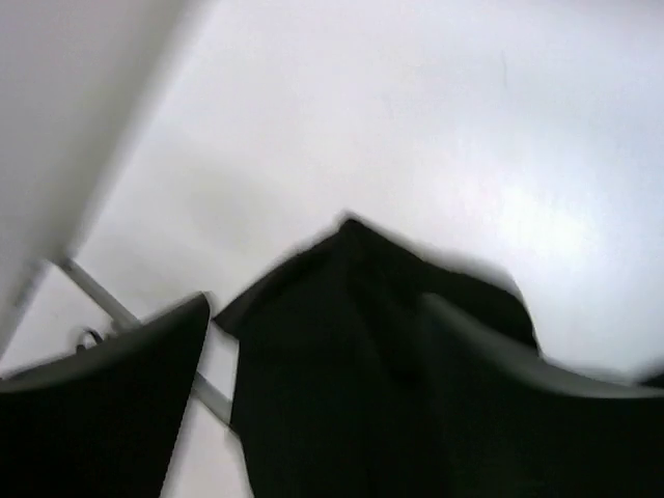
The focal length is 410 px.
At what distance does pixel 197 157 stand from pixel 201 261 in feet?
0.508

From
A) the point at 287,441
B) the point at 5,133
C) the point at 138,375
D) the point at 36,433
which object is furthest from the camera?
the point at 5,133

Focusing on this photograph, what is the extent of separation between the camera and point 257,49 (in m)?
0.573

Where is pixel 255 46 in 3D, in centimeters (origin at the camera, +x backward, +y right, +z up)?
(-57.5, -10.9, 29.8)

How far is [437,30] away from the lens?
1.575 feet

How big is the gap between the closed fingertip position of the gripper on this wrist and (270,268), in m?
0.383

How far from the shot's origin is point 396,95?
1.608 feet

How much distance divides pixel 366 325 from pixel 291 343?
0.331ft

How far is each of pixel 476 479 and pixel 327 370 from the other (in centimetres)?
39.8

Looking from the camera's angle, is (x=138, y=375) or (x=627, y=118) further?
(x=627, y=118)

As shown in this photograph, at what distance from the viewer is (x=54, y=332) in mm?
658

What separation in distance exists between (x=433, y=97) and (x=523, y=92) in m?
0.097

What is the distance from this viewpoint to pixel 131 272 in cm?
61.6

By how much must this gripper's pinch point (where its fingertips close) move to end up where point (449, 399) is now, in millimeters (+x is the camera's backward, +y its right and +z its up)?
(29, 41, -27)

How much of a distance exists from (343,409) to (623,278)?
32.1cm

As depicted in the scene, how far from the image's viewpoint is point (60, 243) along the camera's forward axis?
69.1cm

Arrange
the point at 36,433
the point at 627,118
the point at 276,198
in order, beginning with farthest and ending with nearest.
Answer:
1. the point at 276,198
2. the point at 627,118
3. the point at 36,433

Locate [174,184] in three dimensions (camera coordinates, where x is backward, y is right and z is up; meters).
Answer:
(-0.601, -0.234, 0.106)

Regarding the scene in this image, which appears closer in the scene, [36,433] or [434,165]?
[36,433]

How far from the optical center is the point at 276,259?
524 mm

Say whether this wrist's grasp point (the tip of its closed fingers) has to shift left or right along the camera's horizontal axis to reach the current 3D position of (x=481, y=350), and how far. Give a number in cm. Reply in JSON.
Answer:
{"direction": "right", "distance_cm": 4.1}

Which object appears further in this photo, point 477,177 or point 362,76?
point 362,76

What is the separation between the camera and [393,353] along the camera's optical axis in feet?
1.497

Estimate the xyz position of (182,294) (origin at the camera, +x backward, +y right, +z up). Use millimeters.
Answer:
(-575, -213, -55)

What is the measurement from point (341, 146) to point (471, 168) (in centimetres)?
16.0

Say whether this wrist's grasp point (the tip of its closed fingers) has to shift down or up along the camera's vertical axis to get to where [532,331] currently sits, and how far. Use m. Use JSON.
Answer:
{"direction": "down", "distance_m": 0.061}

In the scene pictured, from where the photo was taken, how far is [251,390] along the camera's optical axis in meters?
0.521
